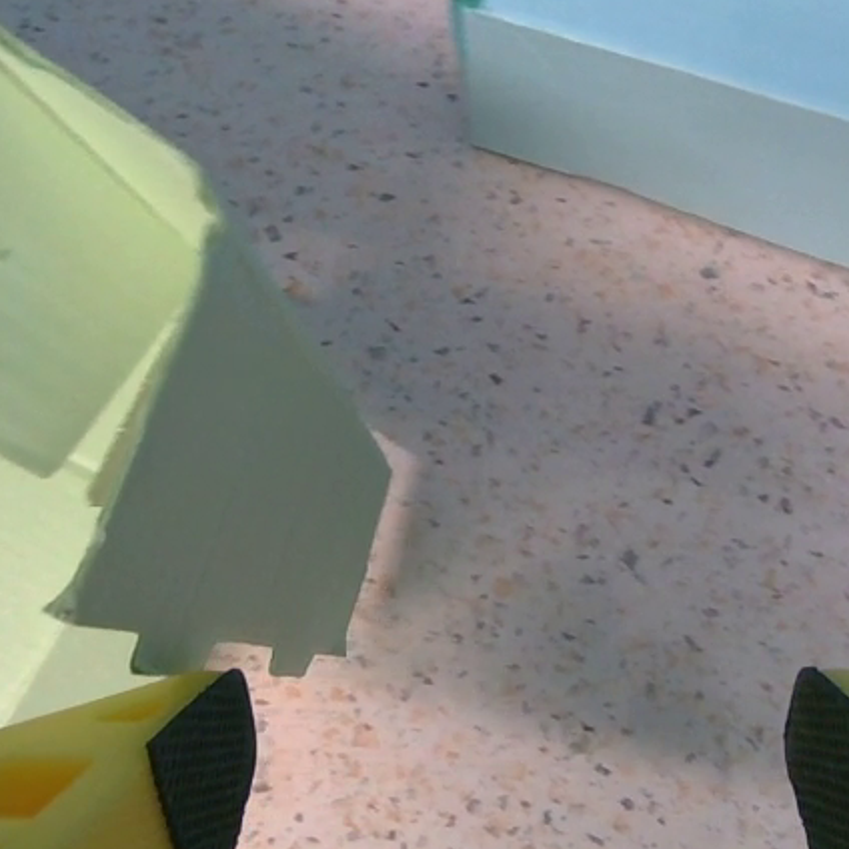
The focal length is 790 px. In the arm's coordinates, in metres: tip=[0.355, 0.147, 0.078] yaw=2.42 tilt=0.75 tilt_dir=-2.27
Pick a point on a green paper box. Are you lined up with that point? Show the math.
Green paper box: pixel (187, 479)
Where the gripper would land if lowered vertically: (524, 685)
Error right in the picture ≈ -0.034 m
Error up in the picture ≈ 0.025 m
Picture right, in the arm's axes = (cos(yaw), sin(yaw)) = (cos(2.42), sin(2.42)) = (-0.751, 0.661)
Picture up, in the arm's axes = (-sin(yaw), cos(yaw)) = (-0.661, -0.751)
Move = error right * picture right + error up * picture up = -0.034 * (-0.751, 0.661) + 0.025 * (-0.661, -0.751) = (0.009, -0.041) m
Target = tip + move = (0.355, 0.147) + (0.009, -0.041) = (0.364, 0.106) m
Distance to move = sqrt(0.009^2 + (-0.041)^2) = 0.042 m
Lined up (within 0.02 m)? 0.042 >= 0.02, so no
